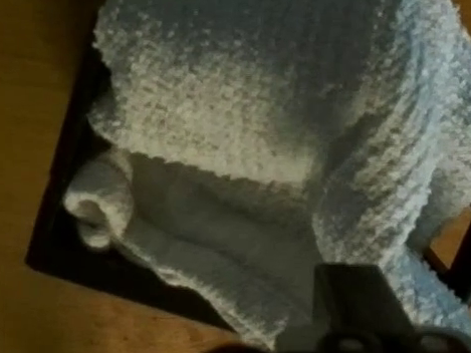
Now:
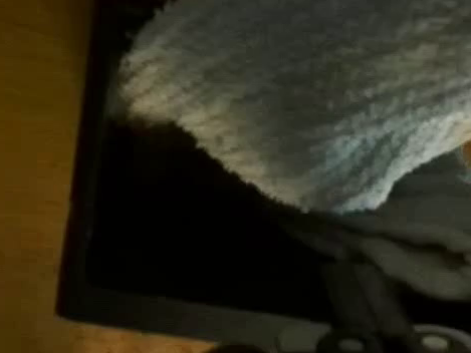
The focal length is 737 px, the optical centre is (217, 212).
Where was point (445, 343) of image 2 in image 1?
on the gripper
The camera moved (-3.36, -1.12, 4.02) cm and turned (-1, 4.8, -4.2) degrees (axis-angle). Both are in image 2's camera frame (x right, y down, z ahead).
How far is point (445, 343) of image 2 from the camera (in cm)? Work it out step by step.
In image 1: it moves with the camera, so can't triangulate
Depth by eye ≈ 13.0 cm
